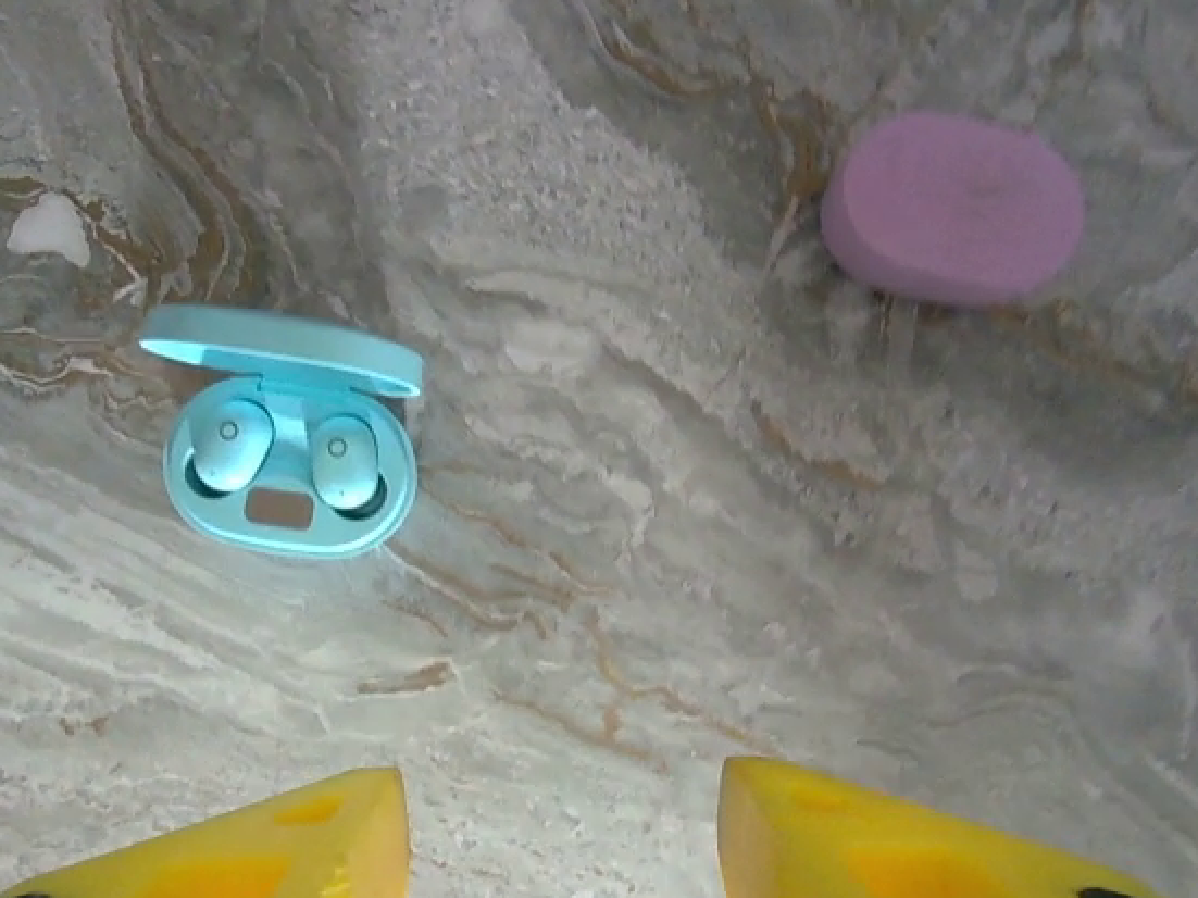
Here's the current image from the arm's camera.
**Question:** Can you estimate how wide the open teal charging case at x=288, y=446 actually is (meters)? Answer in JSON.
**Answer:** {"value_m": 0.055}

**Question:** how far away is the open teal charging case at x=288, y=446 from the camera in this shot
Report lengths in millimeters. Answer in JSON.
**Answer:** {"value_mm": 199}

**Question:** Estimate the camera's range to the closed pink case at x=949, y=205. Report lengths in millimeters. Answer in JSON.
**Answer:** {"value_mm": 199}

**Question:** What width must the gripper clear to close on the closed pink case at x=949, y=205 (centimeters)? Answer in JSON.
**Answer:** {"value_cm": 5.9}

